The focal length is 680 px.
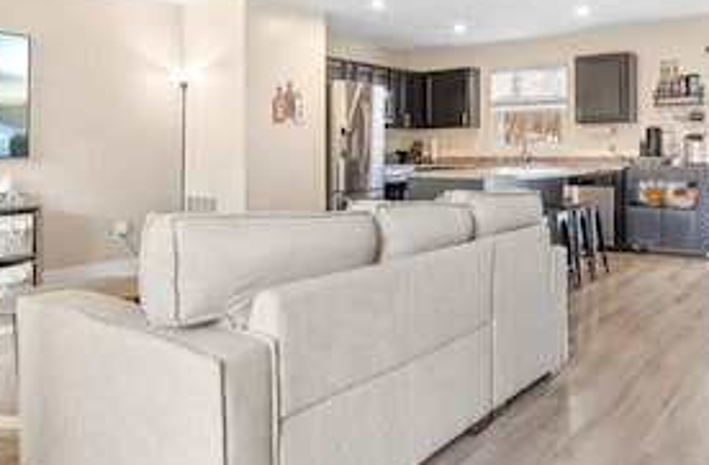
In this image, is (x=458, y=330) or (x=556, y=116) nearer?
(x=458, y=330)

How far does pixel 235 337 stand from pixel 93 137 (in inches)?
160

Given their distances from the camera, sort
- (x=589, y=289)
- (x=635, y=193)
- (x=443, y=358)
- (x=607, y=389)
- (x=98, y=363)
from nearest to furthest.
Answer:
(x=98, y=363) < (x=443, y=358) < (x=607, y=389) < (x=589, y=289) < (x=635, y=193)

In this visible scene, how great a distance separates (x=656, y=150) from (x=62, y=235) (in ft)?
19.7

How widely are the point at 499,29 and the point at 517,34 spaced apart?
44 cm

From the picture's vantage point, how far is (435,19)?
6.98m

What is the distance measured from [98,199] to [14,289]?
1225 millimetres

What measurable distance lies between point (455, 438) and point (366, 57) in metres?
6.38

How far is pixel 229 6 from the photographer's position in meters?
5.55

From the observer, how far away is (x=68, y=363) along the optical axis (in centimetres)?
185

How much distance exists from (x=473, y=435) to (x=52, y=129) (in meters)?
3.74

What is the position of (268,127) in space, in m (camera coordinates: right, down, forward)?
(-0.79, -0.95, 5.96)

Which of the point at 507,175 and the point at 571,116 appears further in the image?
the point at 571,116

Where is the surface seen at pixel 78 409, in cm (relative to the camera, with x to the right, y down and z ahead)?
(-78, 49, 184)

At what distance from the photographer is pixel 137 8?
5392 mm

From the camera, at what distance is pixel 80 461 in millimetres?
1867

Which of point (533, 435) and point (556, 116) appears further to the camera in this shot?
point (556, 116)

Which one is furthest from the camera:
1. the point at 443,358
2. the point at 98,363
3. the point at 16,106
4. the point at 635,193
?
the point at 635,193

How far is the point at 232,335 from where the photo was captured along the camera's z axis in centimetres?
171

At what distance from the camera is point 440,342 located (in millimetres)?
2436

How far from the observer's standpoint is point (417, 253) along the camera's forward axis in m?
2.42

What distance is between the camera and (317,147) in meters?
6.69

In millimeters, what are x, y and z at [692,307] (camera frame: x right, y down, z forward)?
(2116, 440, 5134)
